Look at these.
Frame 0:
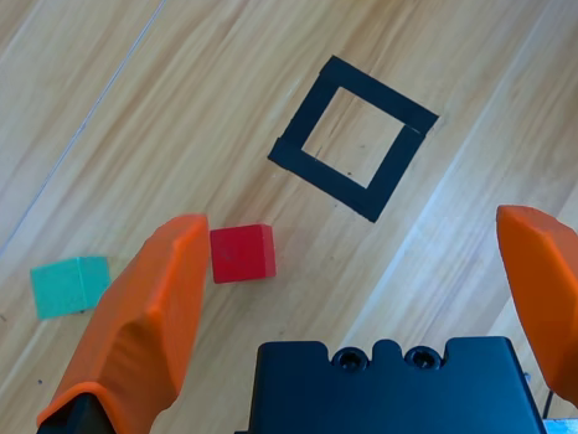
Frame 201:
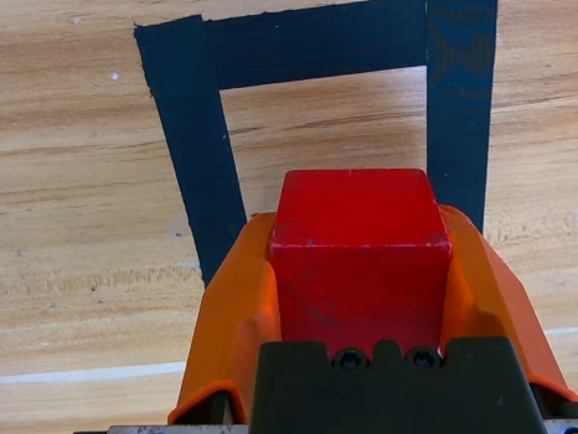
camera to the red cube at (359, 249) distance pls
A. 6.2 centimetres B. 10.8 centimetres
B. 10.8 centimetres
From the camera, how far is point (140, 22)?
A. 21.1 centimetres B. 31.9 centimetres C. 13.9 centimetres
C. 13.9 centimetres
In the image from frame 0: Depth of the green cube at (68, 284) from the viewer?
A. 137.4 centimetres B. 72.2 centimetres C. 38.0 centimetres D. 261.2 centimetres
C. 38.0 centimetres
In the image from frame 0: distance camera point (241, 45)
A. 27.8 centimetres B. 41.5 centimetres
B. 41.5 centimetres
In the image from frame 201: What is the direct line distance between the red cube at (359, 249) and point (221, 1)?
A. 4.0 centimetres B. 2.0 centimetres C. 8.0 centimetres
C. 8.0 centimetres
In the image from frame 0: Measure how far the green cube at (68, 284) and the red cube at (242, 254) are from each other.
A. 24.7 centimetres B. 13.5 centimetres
B. 13.5 centimetres
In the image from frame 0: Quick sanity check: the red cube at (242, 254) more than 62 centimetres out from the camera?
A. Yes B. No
B. No
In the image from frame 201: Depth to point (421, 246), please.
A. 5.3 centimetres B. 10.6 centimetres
B. 10.6 centimetres
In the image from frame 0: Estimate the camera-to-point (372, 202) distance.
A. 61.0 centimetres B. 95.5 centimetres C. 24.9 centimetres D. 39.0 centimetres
D. 39.0 centimetres
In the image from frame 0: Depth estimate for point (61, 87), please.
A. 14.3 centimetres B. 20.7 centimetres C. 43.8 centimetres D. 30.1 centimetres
C. 43.8 centimetres
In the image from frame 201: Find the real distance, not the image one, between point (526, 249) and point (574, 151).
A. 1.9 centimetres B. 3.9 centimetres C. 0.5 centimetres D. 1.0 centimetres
B. 3.9 centimetres
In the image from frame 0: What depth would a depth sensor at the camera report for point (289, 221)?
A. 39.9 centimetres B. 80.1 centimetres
A. 39.9 centimetres
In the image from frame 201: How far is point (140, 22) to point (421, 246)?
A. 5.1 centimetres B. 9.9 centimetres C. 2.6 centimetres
B. 9.9 centimetres
